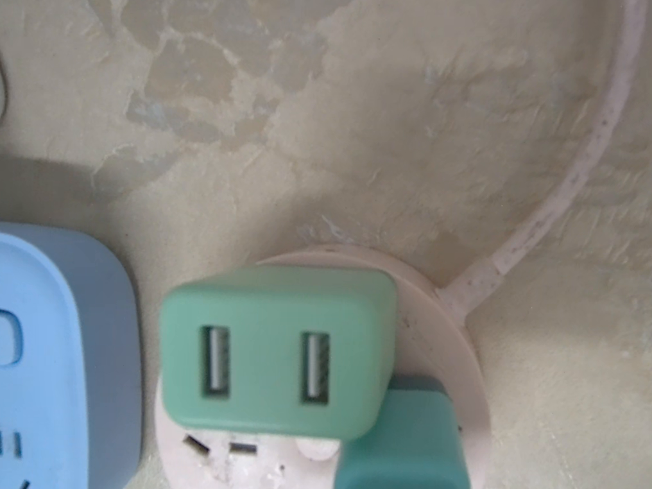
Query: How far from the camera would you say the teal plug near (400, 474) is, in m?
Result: roughly 0.072 m
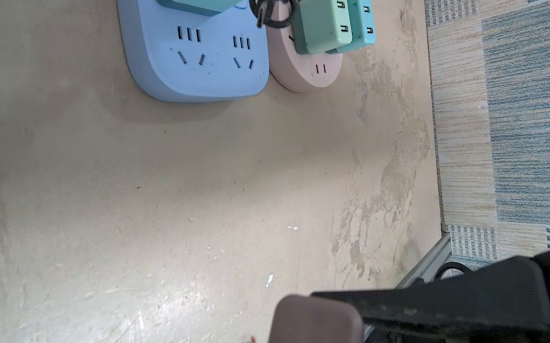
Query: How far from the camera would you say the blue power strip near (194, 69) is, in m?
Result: roughly 0.204 m
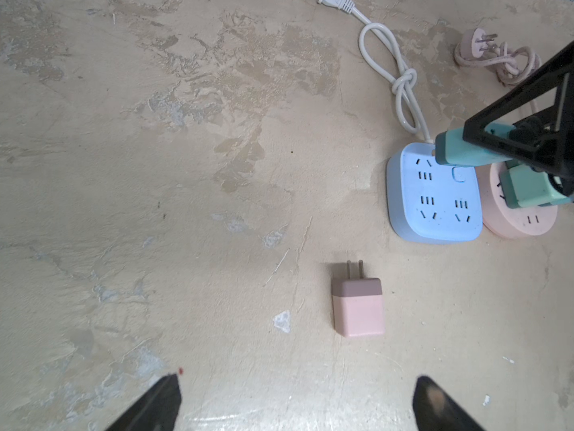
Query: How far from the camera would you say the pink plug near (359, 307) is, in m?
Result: roughly 0.236 m
